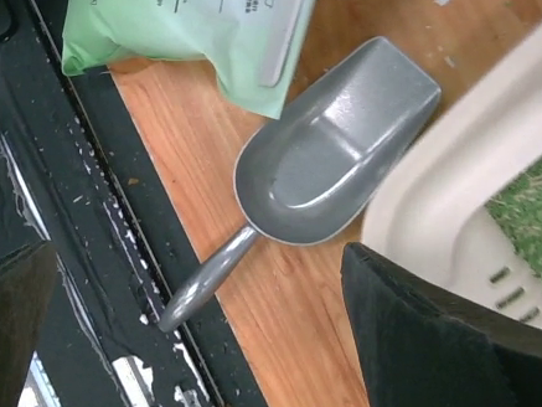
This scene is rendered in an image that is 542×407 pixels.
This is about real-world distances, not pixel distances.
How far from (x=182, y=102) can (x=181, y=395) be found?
0.722 ft

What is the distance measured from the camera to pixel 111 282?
0.361 meters

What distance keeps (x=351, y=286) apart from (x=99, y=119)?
286 mm

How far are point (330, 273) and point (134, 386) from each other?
175 mm

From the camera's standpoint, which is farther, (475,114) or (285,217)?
(285,217)

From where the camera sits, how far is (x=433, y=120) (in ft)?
1.069

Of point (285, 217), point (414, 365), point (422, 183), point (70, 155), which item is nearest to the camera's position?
point (414, 365)

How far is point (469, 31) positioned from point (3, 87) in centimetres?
33.8

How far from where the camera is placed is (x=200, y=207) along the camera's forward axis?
34.9 centimetres

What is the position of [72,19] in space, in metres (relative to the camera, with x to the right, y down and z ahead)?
(-0.128, -0.119, 0.295)

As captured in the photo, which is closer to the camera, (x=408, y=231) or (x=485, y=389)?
(x=485, y=389)

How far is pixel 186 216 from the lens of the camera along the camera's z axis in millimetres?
350

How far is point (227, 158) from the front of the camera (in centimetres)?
34.3

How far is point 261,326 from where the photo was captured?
35.2 centimetres

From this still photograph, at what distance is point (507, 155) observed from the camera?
0.730 ft

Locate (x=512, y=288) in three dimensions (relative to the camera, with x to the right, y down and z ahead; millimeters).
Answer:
(117, 41, 249)

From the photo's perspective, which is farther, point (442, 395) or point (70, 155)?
point (70, 155)

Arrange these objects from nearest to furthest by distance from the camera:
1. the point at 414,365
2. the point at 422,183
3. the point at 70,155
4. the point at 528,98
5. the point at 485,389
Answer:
the point at 485,389 < the point at 414,365 < the point at 528,98 < the point at 422,183 < the point at 70,155

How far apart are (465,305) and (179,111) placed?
0.914ft

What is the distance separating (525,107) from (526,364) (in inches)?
7.23

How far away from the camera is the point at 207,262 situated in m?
0.310

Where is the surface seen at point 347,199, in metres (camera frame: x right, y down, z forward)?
(0.049, -0.003, 0.320)

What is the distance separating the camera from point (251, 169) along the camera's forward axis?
0.314 meters
